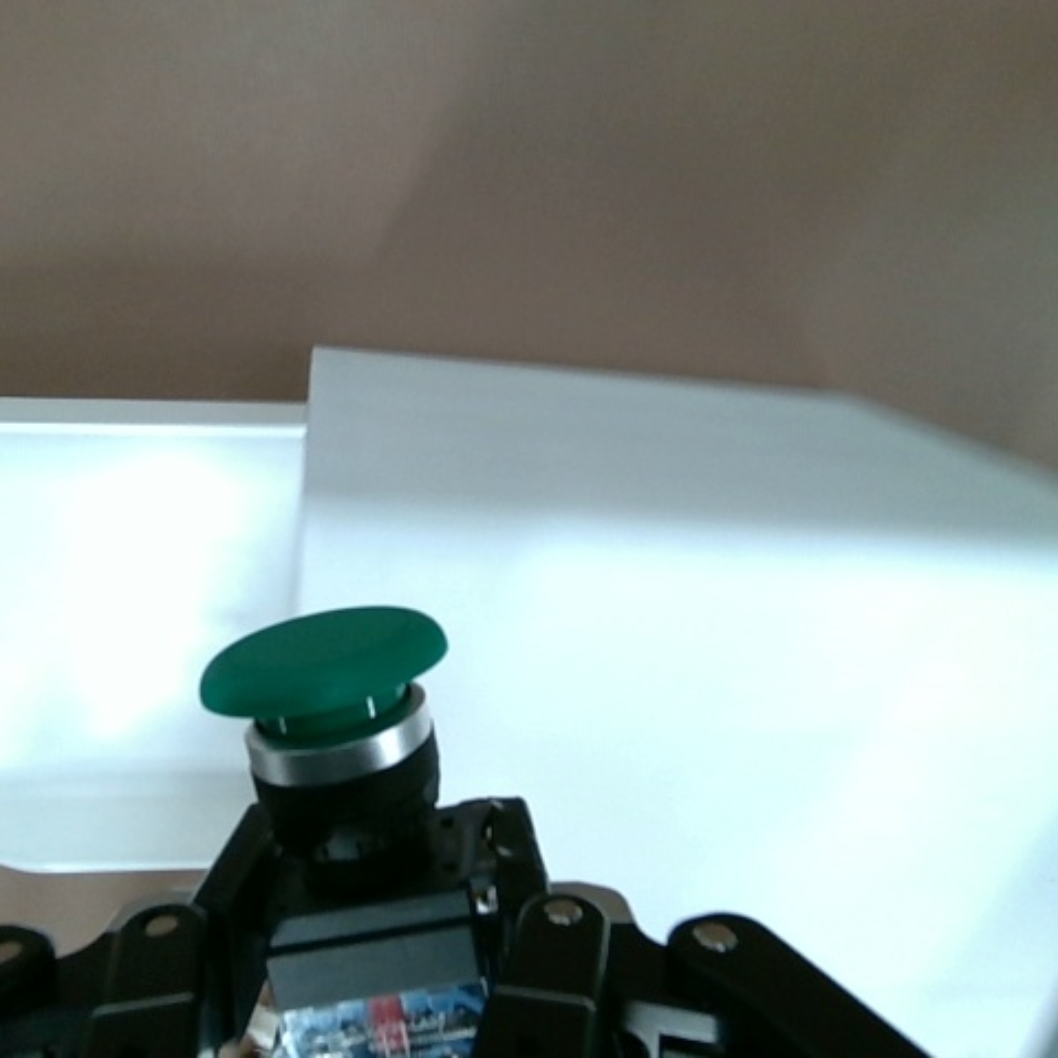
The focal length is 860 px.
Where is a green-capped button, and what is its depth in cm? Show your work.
Position in the image: (318, 677)
Edges: (204, 703), (443, 650)
Apparent size = sqrt((443 - 204)^2 + (703 - 650)^2) = 245 px
Physical size ≈ 3.7 cm
Depth = focal length * physical size / apparent size = 860 * 3.7 / 245 = 13.0 cm
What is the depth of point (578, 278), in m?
0.515
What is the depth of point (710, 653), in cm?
29.4
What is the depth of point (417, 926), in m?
0.118
